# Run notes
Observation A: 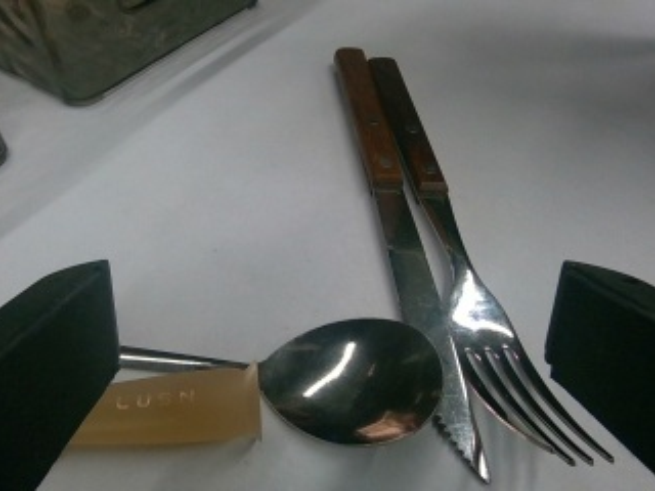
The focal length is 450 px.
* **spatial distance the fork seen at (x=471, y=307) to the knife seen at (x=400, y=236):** 3.5 cm
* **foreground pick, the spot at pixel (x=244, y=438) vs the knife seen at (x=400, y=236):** The spot at pixel (x=244, y=438)
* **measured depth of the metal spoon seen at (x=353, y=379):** 12.3 cm
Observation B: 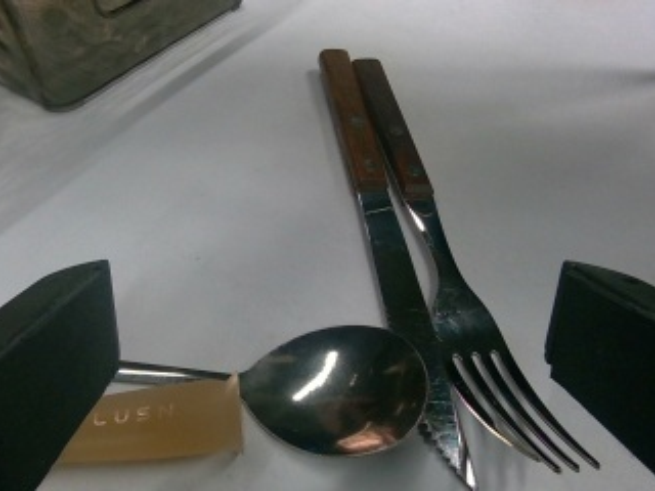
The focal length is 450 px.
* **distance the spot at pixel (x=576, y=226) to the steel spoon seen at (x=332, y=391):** 13.3 cm
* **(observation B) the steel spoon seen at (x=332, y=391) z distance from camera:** 12.0 cm
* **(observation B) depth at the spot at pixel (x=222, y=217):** 16.8 cm
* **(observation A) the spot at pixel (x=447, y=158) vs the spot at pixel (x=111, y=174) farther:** The spot at pixel (x=447, y=158)
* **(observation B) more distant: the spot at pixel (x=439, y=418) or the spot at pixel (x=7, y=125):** The spot at pixel (x=7, y=125)
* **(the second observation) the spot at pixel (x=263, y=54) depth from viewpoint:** 24.6 cm
